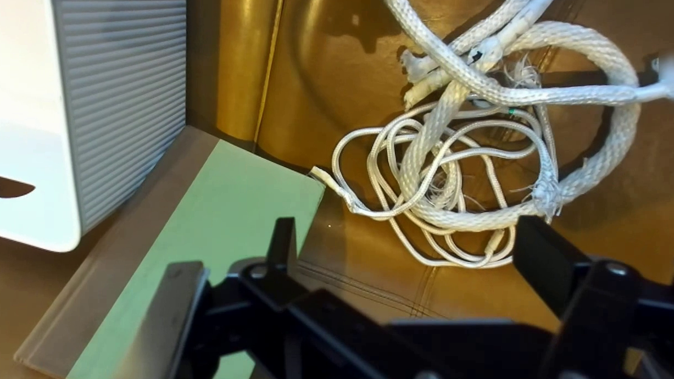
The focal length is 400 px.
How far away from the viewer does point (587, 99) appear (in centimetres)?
31.1

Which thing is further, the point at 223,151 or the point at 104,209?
the point at 223,151

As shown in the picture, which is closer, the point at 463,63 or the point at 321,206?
the point at 463,63

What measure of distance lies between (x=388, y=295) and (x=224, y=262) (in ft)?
0.61

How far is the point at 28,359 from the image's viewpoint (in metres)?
0.26

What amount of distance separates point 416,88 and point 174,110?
22.2 centimetres

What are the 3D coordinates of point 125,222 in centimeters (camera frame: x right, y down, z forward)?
(-16.8, 2.6, 31.9)

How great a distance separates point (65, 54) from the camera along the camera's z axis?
231 millimetres

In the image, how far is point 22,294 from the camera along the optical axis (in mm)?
327

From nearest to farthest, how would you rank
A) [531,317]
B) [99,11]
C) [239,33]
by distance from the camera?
[99,11] < [239,33] < [531,317]

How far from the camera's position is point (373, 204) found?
0.41 meters

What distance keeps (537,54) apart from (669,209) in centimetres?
17.6

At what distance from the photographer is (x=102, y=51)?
0.26 metres

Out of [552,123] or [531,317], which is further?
[531,317]

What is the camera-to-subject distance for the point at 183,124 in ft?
1.32

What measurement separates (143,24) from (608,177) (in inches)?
15.48

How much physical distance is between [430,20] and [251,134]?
0.643ft

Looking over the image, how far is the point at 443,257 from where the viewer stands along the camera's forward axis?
1.357ft

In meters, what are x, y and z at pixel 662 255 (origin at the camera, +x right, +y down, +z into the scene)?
(0.289, 0.058, 0.361)

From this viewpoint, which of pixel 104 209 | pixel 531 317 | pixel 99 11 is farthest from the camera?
pixel 531 317

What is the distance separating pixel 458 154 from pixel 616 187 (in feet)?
0.44

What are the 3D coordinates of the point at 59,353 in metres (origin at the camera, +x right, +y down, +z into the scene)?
(-0.180, 0.107, 0.261)

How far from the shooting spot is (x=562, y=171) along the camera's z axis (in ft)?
1.16
